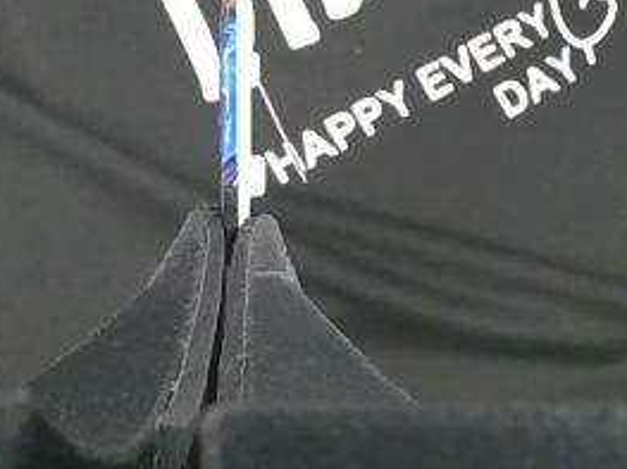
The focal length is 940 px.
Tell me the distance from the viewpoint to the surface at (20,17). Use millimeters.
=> 310 mm.
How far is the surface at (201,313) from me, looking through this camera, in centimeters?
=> 10.2 cm.
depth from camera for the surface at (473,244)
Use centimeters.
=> 33.9 cm.
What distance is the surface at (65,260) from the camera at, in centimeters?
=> 31.6 cm.
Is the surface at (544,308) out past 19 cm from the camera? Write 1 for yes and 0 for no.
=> 1
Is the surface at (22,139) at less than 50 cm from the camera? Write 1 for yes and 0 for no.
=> 1
